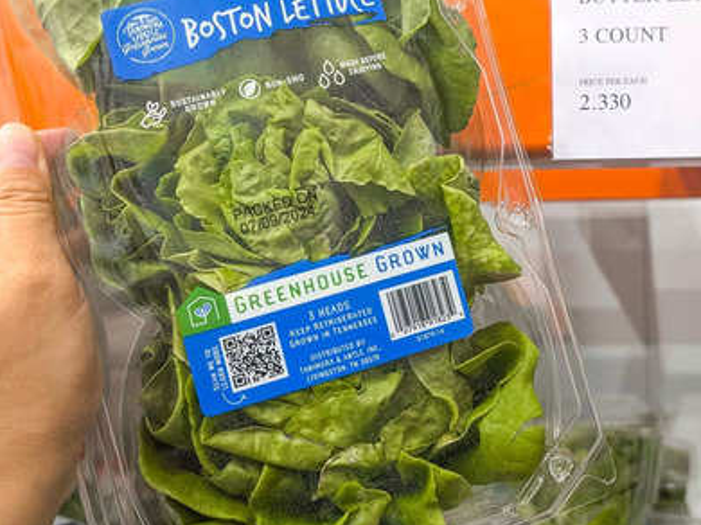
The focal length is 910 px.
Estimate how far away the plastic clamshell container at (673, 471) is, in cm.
131.8
